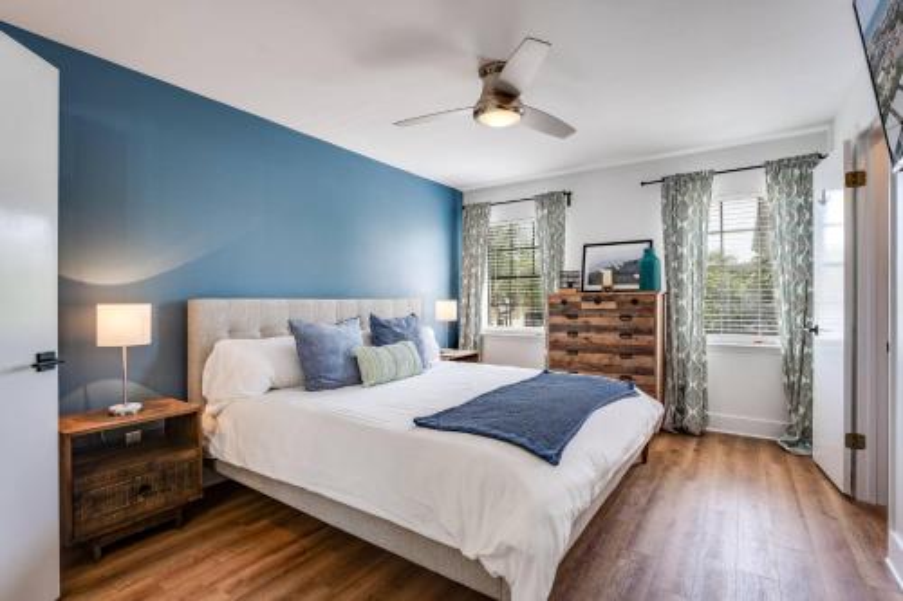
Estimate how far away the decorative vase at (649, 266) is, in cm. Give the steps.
Edges: (649, 246), (649, 291)
True span ≈ 42.5 cm
Apparent span = 291 - 246 = 45 px
Focal length ≈ 450 px
Distance = focal length × true span / apparent span = 450 × 42.5 / 45 = 425.0 cm
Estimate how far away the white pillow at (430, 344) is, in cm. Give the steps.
Edges: (423, 325), (429, 367)
True span ≈ 37.7 cm
Apparent span = √((429 - 423)² + (367 - 325)²) = 42 px
Distance = focal length × true span / apparent span = 450 × 37.7 / 42 = 403.9 cm
